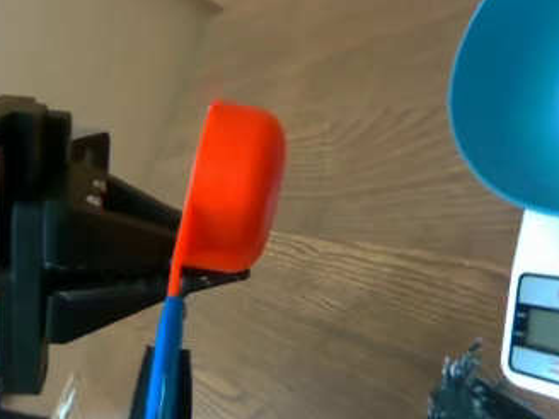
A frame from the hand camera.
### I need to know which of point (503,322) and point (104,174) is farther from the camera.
Point (503,322) is the more distant one.

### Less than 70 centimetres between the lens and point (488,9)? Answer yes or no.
Yes.

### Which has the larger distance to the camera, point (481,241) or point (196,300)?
Point (196,300) sits farther back.

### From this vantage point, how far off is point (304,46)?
Point (304,46) sits about 66.4 centimetres away.

